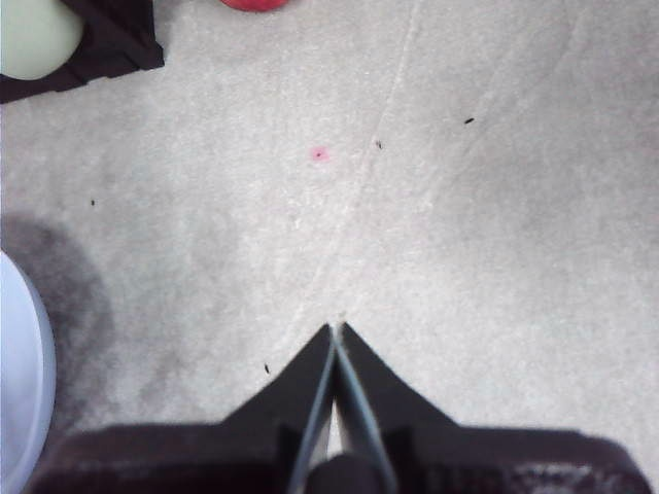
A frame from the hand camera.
<question>Which of these is closer to the viewer: pixel [198, 26] or pixel [445, 360]?</question>
<answer>pixel [445, 360]</answer>
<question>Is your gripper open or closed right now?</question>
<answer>My gripper looks closed, with its fingertips nearly touching.</answer>
<question>Of the spot at [36, 35] and pixel [335, 399], which has the smaller depth?</question>
<answer>pixel [335, 399]</answer>
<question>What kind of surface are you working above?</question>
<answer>I'm above a pale grey, slightly creased surface that looks like cloth.</answer>
<question>How far away does pixel [71, 428] sit from the point where this was shot?</question>
<answer>30.1 cm</answer>
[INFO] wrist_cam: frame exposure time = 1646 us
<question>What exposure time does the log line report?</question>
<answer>The log line reports an exposure time of 1646 us.</answer>
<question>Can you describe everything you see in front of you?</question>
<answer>I see a mostly empty pale grey surface with a few small dark specks and a small pink spot. A pale bluish-white rounded object is cut off at the left edge, a pale green rounded object sits by something dark in the top left corner, and a bit of something red shows at the top. My own dark gripper fingers reach in from the bottom.</answer>
<question>From the camera's point of view, which is nearer: pixel [355, 390] or pixel [207, 176]?</question>
<answer>pixel [355, 390]</answer>
